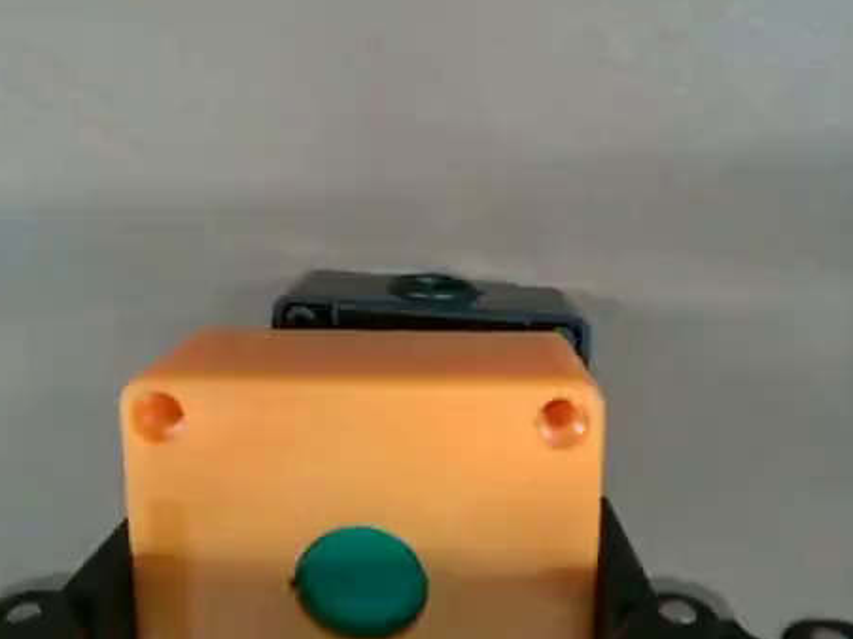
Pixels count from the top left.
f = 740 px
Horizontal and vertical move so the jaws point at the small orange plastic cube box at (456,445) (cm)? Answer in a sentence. You point straight at the small orange plastic cube box after moving 1.5 centimeters right and 3.0 centimeters up.
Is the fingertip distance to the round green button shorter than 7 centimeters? Yes
